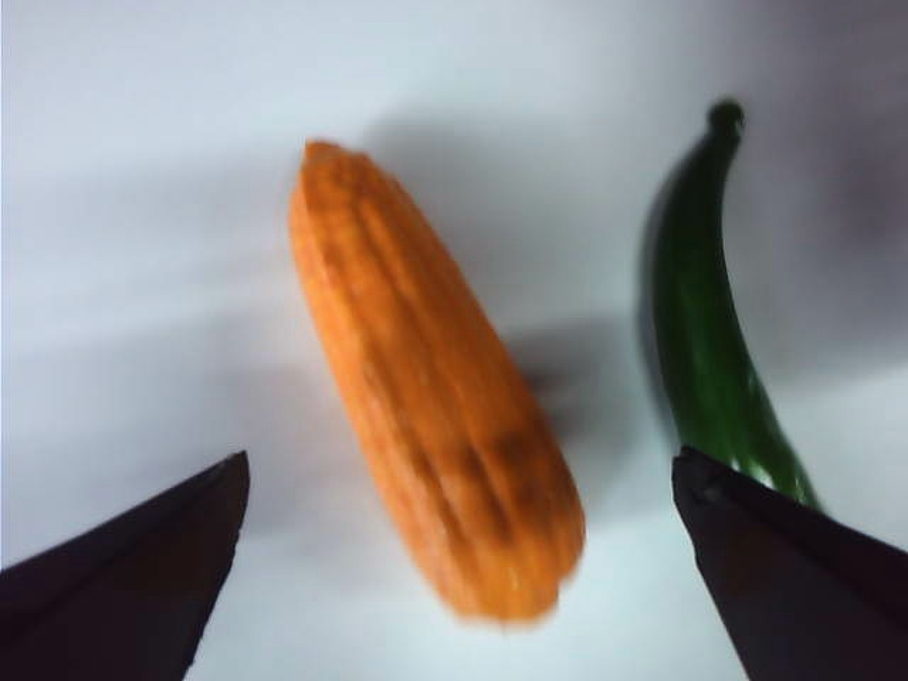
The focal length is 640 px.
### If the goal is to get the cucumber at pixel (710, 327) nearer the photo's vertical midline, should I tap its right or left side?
Right.

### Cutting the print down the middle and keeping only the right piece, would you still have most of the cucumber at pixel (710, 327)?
Yes.

